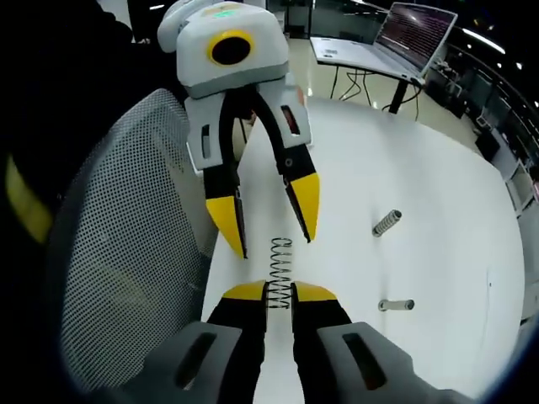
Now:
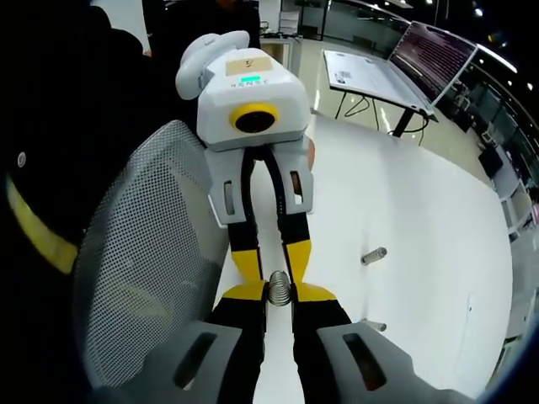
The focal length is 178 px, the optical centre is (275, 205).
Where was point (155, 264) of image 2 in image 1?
[137, 243]
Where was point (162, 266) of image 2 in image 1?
[146, 246]
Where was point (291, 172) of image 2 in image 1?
[282, 108]
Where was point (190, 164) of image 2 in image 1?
[177, 136]
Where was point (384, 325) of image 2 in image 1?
[411, 301]
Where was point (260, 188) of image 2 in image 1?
[254, 165]
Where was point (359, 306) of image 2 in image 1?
[375, 286]
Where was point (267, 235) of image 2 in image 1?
[264, 210]
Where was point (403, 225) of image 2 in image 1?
[412, 194]
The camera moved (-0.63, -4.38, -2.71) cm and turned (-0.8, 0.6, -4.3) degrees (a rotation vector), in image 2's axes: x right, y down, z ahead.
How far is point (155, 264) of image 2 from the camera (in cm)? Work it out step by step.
Same point in image 1: (137, 243)
Lens distortion: too large to triangulate
Estimated depth ≈ 16.9 cm
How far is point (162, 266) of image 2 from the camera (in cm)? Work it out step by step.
Same point in image 1: (146, 246)
Lens distortion: too large to triangulate
Estimated depth ≈ 17.9 cm
